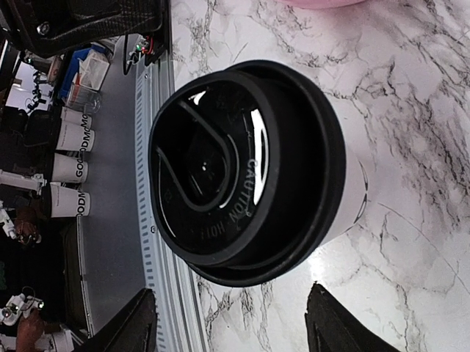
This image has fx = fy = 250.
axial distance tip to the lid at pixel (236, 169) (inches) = 0.4
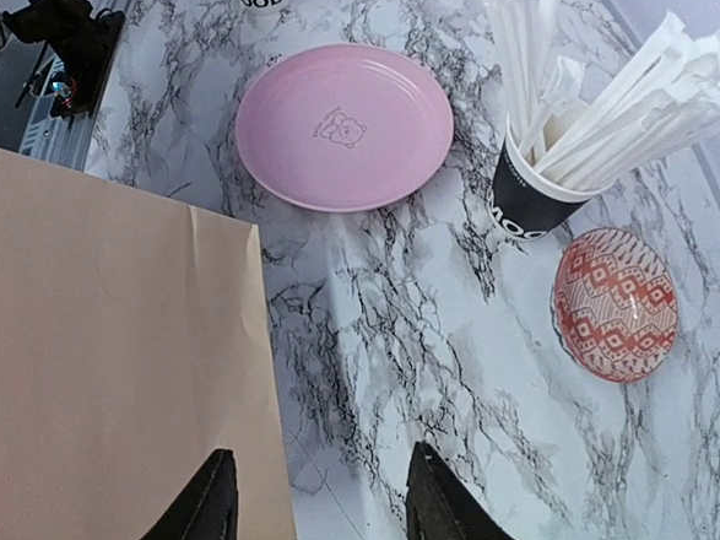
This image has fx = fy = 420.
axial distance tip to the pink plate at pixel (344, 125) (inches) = 13.4
